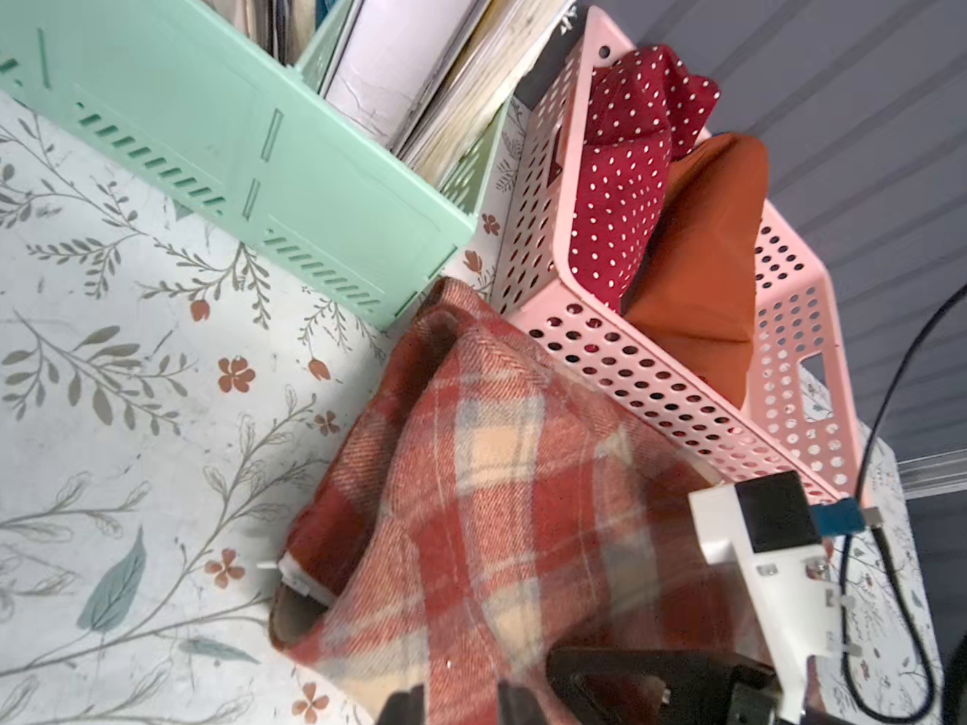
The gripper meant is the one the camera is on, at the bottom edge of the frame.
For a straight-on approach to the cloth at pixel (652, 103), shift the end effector 14.0 cm to the right and 12.7 cm up.
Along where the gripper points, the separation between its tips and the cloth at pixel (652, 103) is 34.2 cm.
